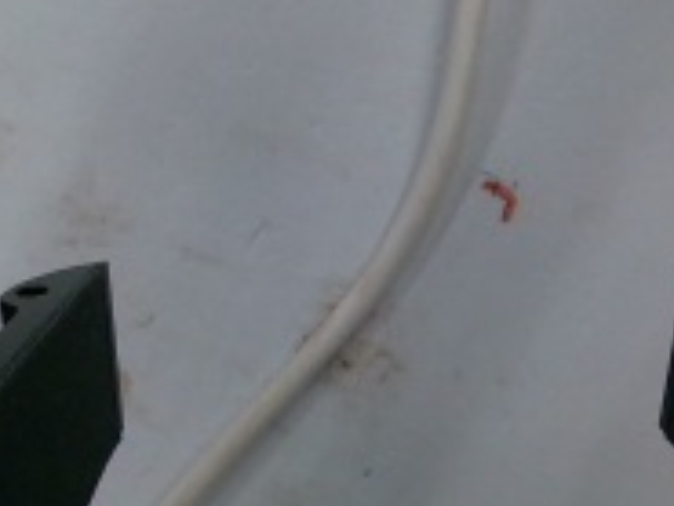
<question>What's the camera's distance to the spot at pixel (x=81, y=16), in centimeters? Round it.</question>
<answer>around 21cm</answer>
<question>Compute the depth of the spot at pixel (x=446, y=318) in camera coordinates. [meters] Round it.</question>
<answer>around 0.20m</answer>
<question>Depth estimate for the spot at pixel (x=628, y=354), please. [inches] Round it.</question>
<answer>around 8in</answer>
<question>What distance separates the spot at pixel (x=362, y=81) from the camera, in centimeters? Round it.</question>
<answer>around 20cm</answer>
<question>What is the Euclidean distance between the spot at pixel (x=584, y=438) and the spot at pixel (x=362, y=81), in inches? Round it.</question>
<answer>around 4in</answer>
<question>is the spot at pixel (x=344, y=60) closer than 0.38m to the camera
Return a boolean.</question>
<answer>true</answer>
